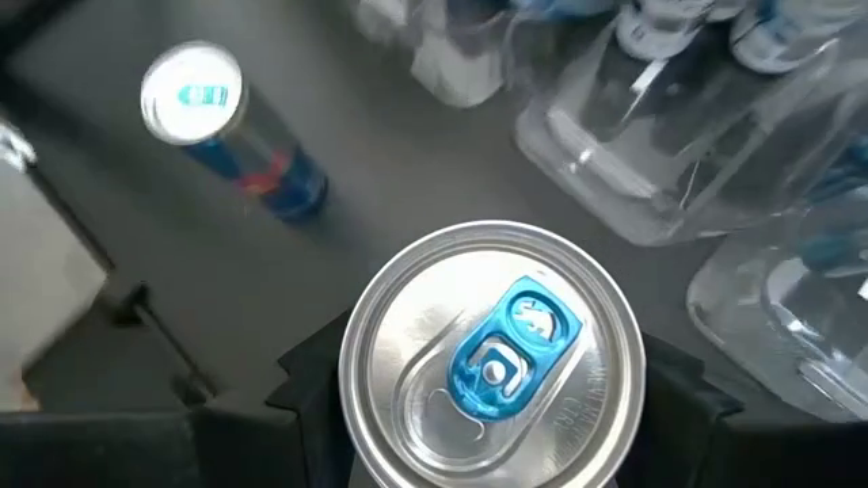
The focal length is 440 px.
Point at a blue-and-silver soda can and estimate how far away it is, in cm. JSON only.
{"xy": [206, 113], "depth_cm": 21.6}
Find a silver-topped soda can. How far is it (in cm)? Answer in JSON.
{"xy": [492, 368], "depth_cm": 7.7}
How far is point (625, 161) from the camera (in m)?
0.33
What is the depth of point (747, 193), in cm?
32.0
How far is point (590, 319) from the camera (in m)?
0.08
